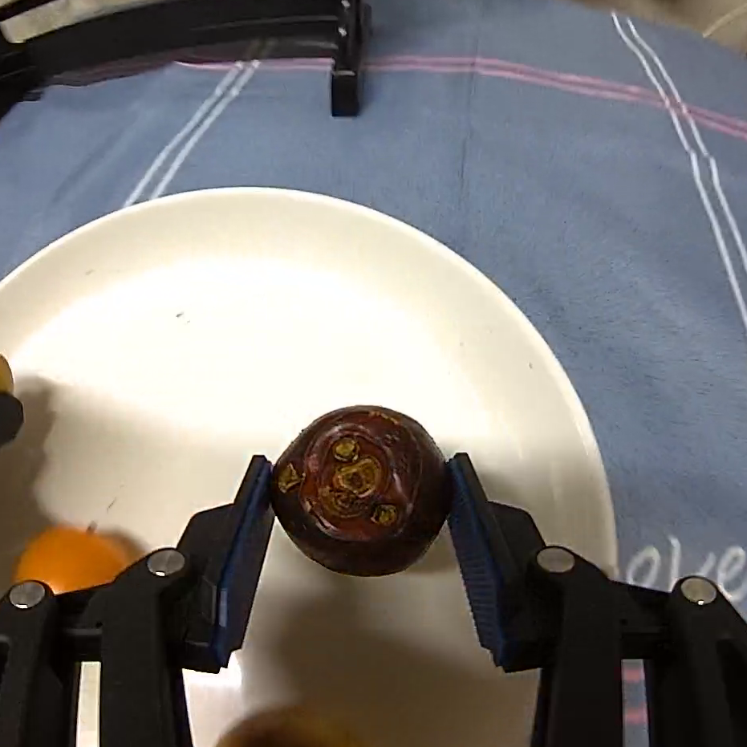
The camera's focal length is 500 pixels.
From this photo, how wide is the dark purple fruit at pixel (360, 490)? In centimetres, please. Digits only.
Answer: 4.0
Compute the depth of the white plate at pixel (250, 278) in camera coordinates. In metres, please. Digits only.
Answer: 0.185
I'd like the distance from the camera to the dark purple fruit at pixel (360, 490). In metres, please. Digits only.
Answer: 0.103
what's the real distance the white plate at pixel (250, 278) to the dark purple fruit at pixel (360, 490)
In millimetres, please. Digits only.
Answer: 108
